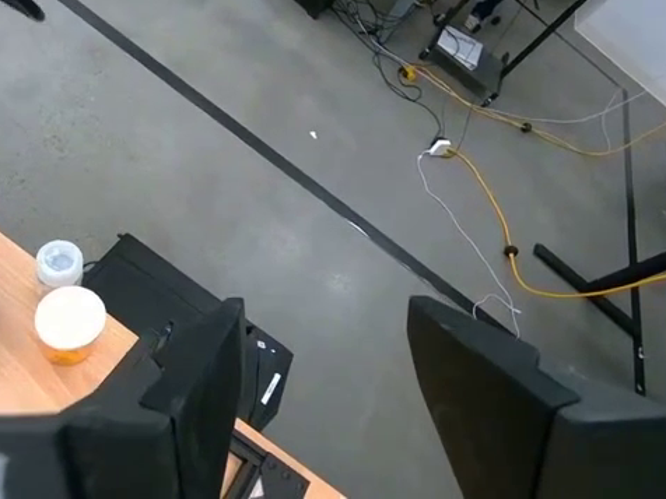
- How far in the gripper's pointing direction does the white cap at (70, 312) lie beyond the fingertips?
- Around 18.0 cm
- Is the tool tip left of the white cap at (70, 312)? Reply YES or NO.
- NO
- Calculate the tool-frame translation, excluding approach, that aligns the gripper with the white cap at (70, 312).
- Left 15.9 cm, down 9.4 cm
